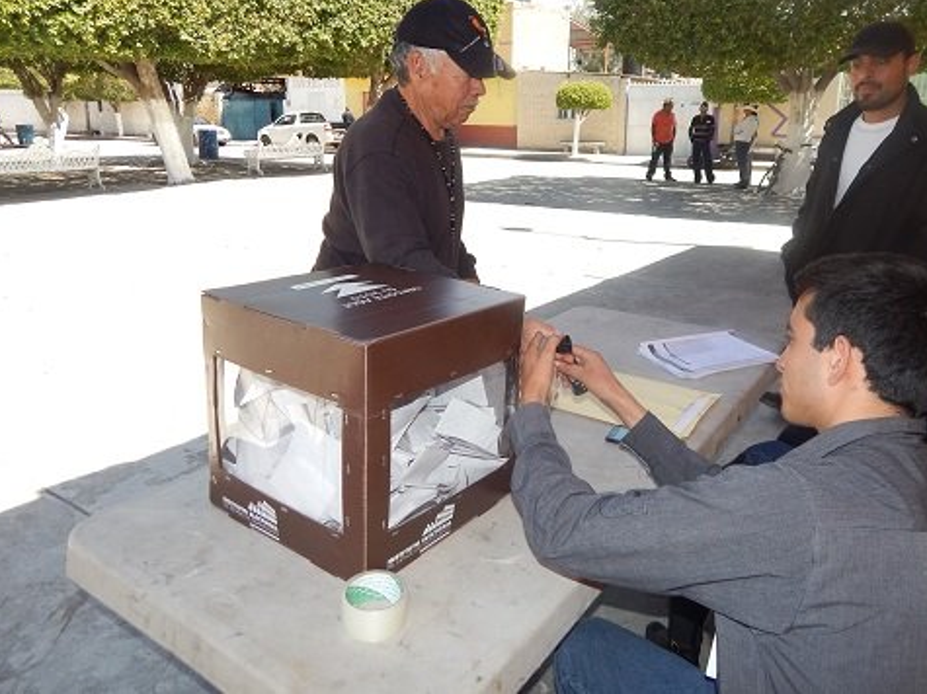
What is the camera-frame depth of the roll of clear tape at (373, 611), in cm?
112.0
